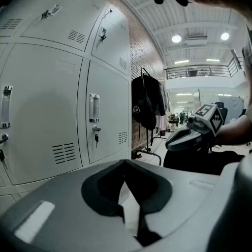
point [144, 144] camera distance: 1.9 m.
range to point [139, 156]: 1.5 m.
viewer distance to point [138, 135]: 1.5 m.
